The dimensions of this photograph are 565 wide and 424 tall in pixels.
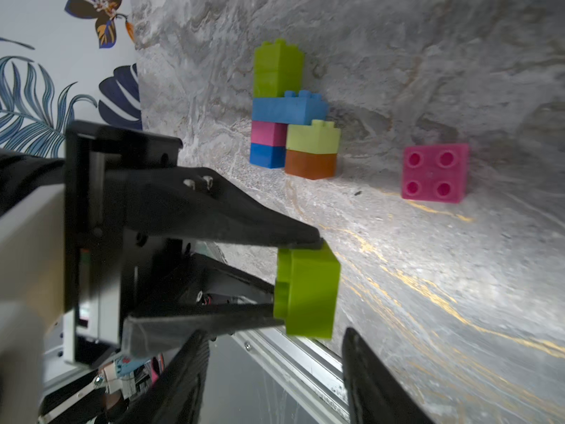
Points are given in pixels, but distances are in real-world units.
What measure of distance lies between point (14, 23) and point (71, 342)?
591 millimetres

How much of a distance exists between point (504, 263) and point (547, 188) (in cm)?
4.3

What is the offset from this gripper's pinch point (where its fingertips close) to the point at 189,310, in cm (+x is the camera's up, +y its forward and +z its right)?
(0.8, 1.0, -4.0)

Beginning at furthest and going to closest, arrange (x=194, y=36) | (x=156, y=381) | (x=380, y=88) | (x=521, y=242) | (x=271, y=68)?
(x=194, y=36) > (x=271, y=68) > (x=380, y=88) > (x=521, y=242) > (x=156, y=381)

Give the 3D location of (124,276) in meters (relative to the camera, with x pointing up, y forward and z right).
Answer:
(-0.025, 0.097, -0.066)

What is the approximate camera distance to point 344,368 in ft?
0.311

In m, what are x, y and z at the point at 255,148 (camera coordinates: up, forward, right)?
(0.059, 0.233, -0.027)

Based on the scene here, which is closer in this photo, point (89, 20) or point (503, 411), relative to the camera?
point (503, 411)

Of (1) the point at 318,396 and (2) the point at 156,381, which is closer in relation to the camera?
(2) the point at 156,381

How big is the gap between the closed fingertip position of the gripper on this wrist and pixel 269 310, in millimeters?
17

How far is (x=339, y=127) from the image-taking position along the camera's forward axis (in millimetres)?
200

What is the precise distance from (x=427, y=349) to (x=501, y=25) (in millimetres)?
195

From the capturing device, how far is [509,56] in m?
0.127

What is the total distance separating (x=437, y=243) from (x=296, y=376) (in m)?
0.217

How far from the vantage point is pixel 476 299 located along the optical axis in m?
0.155

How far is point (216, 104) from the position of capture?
0.316 m

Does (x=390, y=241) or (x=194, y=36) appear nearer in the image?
(x=390, y=241)

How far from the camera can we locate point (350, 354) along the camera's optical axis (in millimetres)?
86

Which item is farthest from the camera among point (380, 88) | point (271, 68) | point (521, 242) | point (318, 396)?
point (318, 396)

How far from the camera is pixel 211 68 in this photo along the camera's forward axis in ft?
1.024

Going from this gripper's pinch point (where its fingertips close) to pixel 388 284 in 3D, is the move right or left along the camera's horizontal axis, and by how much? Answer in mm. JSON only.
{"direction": "right", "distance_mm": 86}

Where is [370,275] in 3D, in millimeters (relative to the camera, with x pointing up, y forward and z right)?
(-49, 202, 73)

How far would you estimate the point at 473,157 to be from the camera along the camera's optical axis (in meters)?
0.145

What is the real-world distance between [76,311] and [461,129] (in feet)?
0.724

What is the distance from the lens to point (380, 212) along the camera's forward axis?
0.188 m

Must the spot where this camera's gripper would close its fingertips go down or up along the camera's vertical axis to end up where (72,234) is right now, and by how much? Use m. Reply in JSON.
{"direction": "up", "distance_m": 0.040}

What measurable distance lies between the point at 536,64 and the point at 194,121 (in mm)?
365
